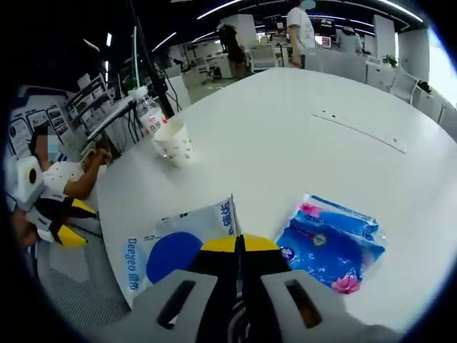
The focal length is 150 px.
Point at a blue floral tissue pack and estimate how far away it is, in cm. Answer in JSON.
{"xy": [329, 241], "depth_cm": 13.5}
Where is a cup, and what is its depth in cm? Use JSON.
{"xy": [172, 137], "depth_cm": 24.3}
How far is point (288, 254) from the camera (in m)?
0.150
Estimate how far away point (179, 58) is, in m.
3.790
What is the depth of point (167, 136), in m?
0.287
